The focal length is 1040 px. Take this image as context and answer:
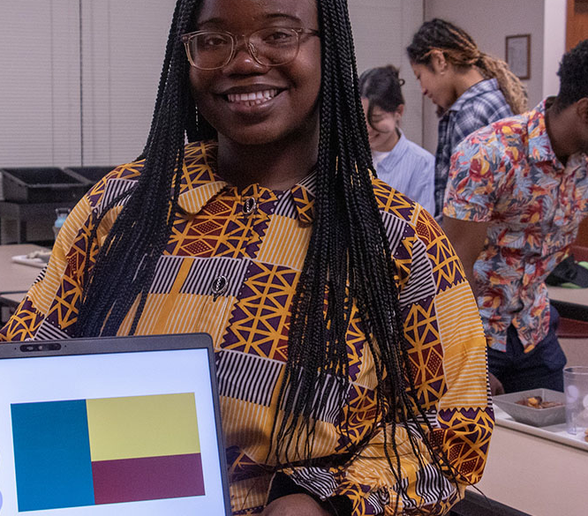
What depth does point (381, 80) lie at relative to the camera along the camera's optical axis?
15.2ft

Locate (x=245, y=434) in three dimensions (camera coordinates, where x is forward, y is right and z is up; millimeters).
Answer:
(1127, -53, -191)

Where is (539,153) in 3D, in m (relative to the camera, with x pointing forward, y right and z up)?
(2.67, 0.62, 0.26)

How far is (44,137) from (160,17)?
1158mm

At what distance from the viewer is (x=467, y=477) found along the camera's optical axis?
1.17 metres

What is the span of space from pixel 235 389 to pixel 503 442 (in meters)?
1.09

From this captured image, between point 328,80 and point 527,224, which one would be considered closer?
point 328,80

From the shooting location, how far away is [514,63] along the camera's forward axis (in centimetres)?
707

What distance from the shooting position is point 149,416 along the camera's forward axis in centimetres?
102

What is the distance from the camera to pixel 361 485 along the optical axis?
3.61 ft

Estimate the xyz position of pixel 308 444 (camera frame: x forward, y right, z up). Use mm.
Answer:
(1114, 15, -199)

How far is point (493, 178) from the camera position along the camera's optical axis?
2.64 meters

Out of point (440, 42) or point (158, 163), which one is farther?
point (440, 42)

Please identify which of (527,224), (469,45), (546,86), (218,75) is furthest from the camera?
(546,86)

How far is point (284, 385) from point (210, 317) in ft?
0.37

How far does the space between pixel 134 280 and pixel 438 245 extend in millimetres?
344

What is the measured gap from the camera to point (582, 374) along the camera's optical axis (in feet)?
7.00

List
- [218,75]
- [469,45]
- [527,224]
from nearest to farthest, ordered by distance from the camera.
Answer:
[218,75]
[527,224]
[469,45]

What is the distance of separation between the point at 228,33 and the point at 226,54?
24 mm

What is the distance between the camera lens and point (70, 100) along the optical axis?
6838mm

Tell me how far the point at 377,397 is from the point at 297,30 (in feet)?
1.36

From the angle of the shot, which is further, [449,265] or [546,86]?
[546,86]

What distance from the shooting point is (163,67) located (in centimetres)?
129
